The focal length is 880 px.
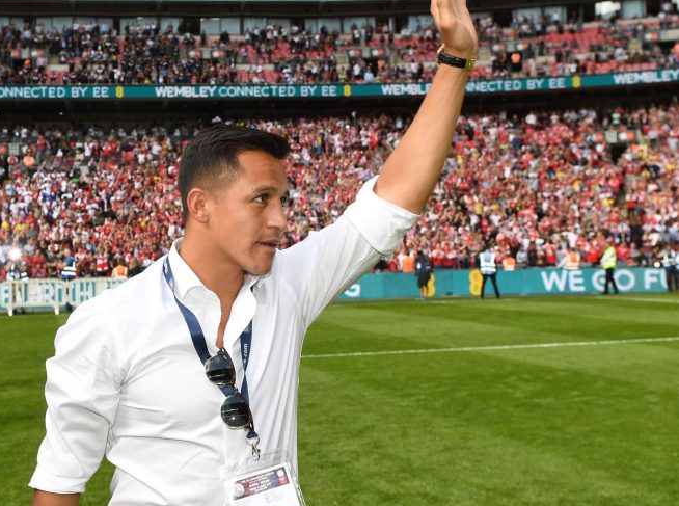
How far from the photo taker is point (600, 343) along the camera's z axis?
16.1 metres

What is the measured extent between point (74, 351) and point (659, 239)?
121 ft

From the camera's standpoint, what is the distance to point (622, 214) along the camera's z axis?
131ft

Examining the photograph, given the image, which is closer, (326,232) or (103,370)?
(103,370)

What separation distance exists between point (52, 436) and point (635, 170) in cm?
4243

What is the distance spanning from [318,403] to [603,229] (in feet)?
97.9

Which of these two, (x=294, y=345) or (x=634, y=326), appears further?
(x=634, y=326)

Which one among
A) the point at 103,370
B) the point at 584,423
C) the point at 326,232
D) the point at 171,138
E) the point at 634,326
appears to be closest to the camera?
the point at 103,370

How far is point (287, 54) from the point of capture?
2020 inches

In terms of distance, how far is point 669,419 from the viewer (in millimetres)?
9263

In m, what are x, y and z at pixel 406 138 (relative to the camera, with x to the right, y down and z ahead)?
(0.19, -0.32, 2.51)

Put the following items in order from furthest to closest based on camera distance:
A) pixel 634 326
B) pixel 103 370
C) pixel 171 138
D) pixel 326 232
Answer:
pixel 171 138
pixel 634 326
pixel 326 232
pixel 103 370

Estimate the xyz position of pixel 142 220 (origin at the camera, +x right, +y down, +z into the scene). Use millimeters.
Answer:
(-8673, -1410, 39135)

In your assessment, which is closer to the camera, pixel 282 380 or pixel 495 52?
pixel 282 380

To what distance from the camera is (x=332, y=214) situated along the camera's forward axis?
129 feet

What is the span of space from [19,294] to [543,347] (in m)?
19.6

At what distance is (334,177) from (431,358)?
28.6 meters

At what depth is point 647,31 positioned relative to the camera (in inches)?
1940

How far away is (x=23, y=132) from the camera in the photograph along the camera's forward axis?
46.2 meters

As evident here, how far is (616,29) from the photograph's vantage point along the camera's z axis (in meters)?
50.3

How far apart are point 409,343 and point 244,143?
589 inches

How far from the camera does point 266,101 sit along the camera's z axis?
49382 millimetres

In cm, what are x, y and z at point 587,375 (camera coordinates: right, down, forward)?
(347, 172, 1232)
